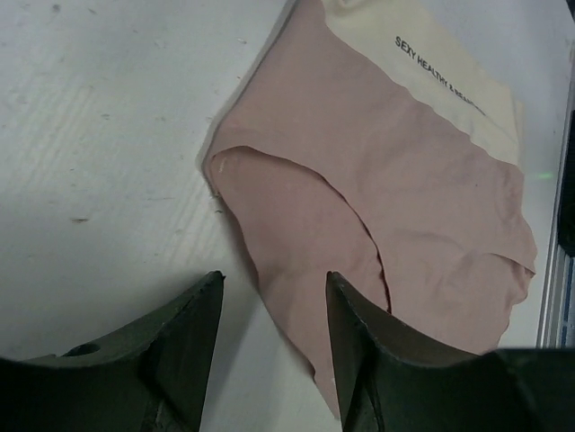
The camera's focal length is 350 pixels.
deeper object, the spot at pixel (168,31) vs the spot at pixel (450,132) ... spot at pixel (450,132)
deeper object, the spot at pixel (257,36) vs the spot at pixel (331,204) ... spot at pixel (331,204)
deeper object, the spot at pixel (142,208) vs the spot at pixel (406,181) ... spot at pixel (406,181)
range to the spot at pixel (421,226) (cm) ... 24.4
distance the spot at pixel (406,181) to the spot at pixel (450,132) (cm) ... 7.3
